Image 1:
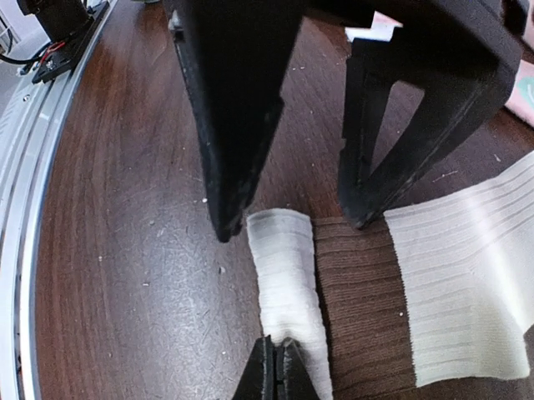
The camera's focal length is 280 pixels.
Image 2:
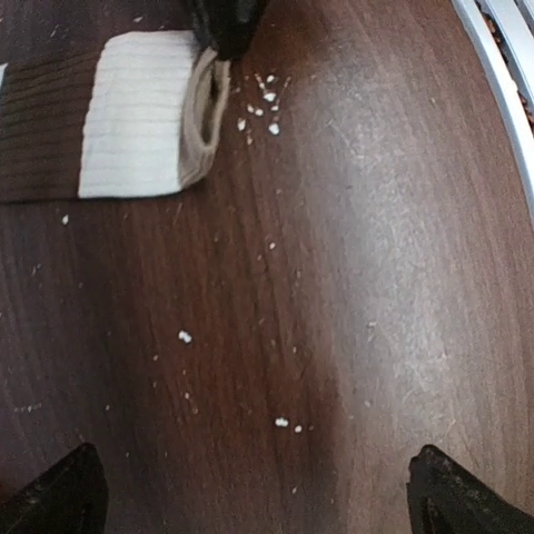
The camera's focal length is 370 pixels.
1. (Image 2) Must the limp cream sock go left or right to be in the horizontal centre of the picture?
Right
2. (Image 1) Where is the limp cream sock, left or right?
Right
